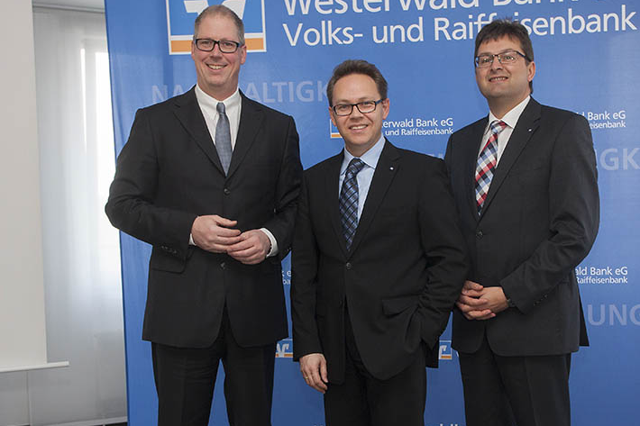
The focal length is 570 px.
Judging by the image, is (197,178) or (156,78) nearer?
(197,178)

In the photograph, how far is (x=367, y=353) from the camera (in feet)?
5.76

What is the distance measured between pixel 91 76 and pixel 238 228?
2.72m

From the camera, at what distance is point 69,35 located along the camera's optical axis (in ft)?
13.3

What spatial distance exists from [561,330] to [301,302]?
2.75 feet

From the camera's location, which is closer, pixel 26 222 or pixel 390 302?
pixel 390 302

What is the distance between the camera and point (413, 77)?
2.89 metres

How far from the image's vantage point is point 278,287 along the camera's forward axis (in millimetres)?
2035

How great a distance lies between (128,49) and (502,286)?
2200 millimetres

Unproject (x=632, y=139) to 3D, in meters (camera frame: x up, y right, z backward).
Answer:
(0.37, 1.56, -2.79)

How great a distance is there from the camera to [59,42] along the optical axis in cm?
402

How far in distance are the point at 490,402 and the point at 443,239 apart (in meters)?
0.61

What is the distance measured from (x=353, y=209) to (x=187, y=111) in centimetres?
69

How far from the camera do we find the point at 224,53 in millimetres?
1948

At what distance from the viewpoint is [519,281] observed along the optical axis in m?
1.74

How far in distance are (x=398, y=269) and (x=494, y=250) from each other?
0.33m

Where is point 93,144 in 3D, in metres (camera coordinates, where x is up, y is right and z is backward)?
(0.49, -1.62, -4.09)

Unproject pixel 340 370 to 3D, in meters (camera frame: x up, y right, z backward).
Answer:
(-0.50, 0.06, -1.81)

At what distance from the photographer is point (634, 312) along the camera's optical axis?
9.28 feet

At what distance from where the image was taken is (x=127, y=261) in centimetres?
295

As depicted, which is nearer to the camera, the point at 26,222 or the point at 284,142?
the point at 284,142
